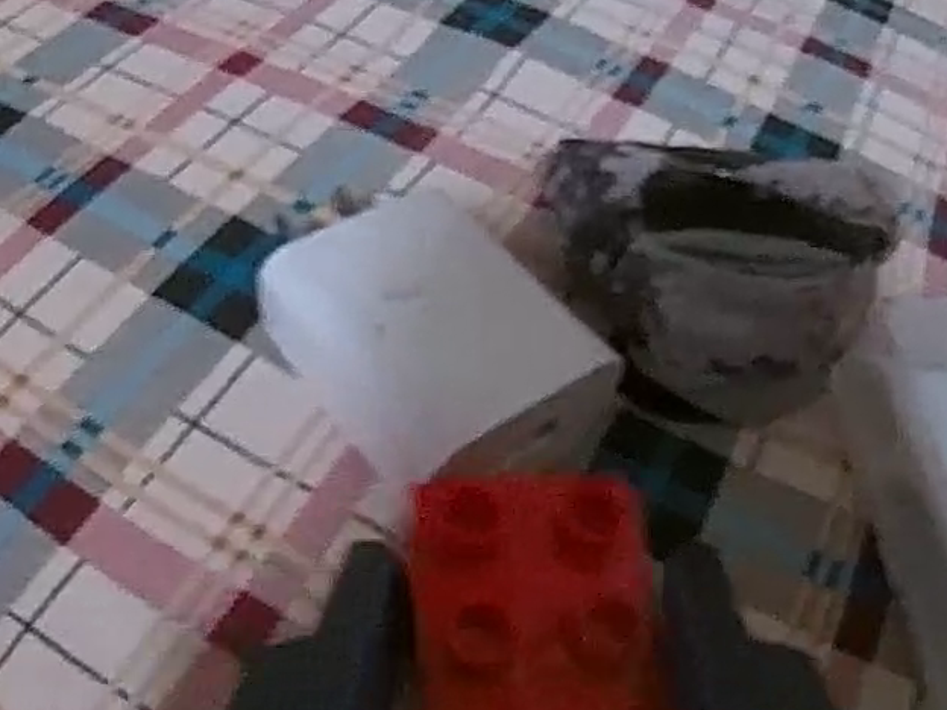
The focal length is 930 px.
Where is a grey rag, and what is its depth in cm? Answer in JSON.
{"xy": [724, 273], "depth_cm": 14.2}
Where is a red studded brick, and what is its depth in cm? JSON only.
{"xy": [557, 698], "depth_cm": 10.2}
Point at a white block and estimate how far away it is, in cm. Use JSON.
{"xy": [436, 334], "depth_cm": 13.6}
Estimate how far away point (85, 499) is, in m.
0.130
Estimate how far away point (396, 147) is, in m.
0.193
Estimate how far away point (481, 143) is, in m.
0.199
